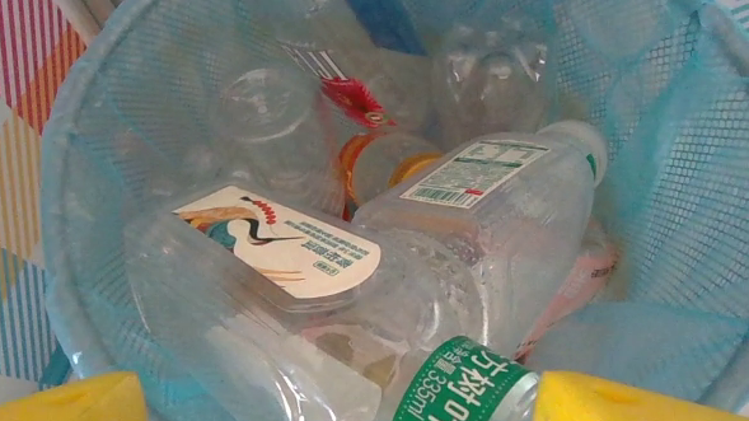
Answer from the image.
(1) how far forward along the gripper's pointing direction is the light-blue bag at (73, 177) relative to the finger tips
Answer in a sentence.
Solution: That'd be 11.0cm.
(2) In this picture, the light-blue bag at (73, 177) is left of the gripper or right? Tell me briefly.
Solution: Left.
